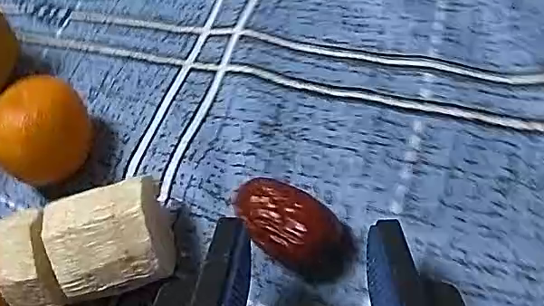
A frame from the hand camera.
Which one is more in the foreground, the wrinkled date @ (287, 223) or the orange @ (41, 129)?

The nearer one is the wrinkled date.

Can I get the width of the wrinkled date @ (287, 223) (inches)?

The wrinkled date @ (287, 223): about 0.7 in.

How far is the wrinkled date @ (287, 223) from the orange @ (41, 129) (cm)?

8.0 cm

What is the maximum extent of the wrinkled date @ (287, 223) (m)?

Looks like 0.029 m.

